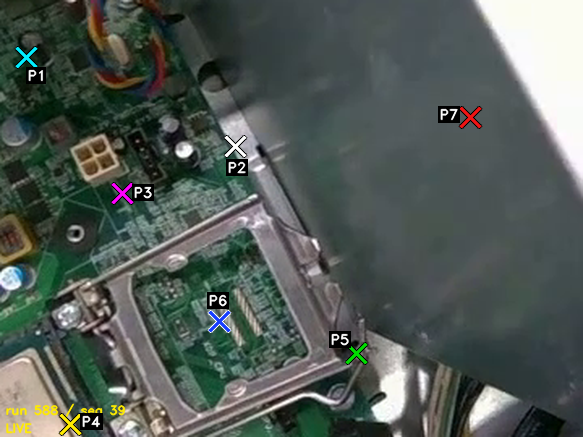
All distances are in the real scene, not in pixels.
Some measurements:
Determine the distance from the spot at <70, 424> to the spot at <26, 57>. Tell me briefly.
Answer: Close to 10.3 centimetres.
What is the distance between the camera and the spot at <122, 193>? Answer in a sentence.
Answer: I'd say 18.4 centimetres.
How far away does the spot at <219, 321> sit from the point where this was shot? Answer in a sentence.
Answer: It's 18.5 centimetres away.
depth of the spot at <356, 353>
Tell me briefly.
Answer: Roughly 17.6 centimetres from the viewpoint.
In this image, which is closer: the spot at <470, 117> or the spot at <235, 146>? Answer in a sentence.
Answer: The spot at <470, 117> is nearer the lens.
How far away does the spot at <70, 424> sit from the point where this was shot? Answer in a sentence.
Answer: The camera is 17.4 centimetres from the spot at <70, 424>.
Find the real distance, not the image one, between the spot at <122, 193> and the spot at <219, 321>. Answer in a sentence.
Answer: That's roughly 4.6 centimetres.
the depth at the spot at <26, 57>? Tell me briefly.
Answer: Roughly 18.4 centimetres.
